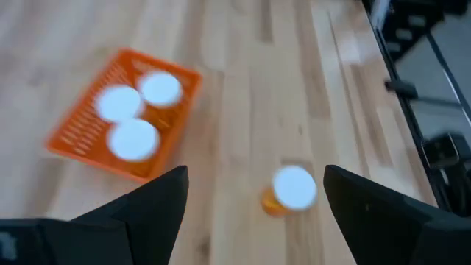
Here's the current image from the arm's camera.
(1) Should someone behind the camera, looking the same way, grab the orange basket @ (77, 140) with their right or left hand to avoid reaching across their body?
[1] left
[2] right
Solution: [1] left
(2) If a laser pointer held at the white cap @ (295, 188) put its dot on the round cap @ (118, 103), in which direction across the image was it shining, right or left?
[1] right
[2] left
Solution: [2] left
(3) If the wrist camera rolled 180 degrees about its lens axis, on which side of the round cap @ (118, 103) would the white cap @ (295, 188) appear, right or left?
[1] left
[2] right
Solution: [1] left
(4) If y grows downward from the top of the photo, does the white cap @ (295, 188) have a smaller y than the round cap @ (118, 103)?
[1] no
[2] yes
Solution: [1] no
